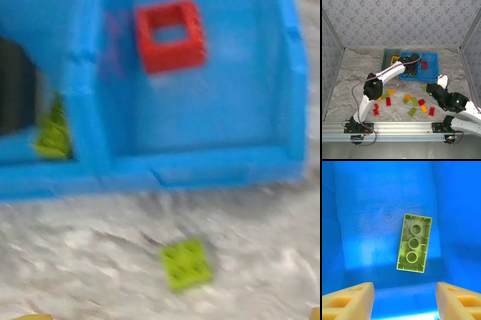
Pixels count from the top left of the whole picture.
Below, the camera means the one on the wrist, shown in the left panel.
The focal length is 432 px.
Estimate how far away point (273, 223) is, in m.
0.342
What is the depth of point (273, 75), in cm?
35.3
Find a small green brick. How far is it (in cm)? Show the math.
Position in the image: (186, 264)
Edges: (179, 243), (192, 287)
Apparent size = sqrt((192 - 179)^2 + (287 - 243)^2) = 46 px
True size: about 3.4 cm
Distance = focal length * true size / apparent size = 432 * 3.4 / 46 = 31.9 cm
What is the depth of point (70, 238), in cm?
36.0
